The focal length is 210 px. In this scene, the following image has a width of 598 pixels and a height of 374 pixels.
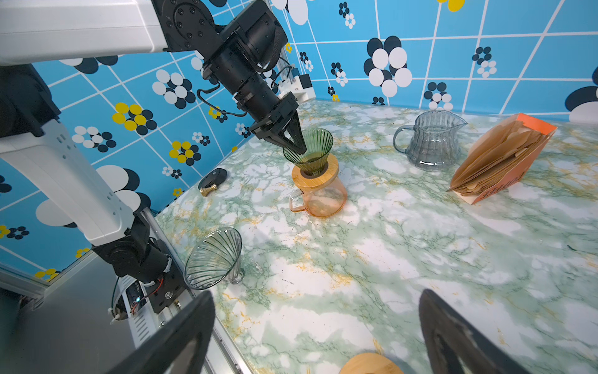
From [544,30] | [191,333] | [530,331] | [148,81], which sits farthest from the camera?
[148,81]

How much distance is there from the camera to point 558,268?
0.290 meters

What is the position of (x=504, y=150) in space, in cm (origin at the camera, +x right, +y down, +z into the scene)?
(30.7, -4.8, 34.2)

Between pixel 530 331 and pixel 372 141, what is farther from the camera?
pixel 372 141

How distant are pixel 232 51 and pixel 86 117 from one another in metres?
0.530

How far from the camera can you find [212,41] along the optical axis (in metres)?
0.289

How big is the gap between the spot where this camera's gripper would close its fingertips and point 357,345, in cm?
27.0

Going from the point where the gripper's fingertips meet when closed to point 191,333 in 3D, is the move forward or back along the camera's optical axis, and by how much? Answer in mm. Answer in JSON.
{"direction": "back", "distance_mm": 18}

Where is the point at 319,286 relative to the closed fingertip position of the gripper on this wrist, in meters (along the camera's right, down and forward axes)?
(0.007, 0.122, 0.271)

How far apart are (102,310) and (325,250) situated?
51.4 cm

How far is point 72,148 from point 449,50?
80.6 cm

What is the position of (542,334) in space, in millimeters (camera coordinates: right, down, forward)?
(274, 175, 252)

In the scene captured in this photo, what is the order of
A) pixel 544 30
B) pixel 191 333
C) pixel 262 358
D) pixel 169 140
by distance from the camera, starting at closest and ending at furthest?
pixel 191 333 → pixel 262 358 → pixel 544 30 → pixel 169 140

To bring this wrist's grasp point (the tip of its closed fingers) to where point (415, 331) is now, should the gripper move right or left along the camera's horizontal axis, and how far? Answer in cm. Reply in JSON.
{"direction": "right", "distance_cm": 13.7}

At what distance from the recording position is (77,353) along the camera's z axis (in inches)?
16.16

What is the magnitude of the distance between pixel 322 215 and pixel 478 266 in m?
0.281

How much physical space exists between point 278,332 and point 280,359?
0.033 metres

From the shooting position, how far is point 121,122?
0.599 meters

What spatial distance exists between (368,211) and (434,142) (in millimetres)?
185

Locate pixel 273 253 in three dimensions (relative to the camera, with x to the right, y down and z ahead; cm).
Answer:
(-8.9, 14.2, 44.0)

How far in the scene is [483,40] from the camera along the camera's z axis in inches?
19.34

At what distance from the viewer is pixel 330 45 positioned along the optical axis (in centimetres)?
75.4

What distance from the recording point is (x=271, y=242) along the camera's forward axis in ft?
1.509

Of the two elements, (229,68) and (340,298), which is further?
(340,298)

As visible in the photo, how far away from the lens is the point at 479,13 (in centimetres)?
46.9

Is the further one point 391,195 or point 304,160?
point 391,195

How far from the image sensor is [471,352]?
63 millimetres
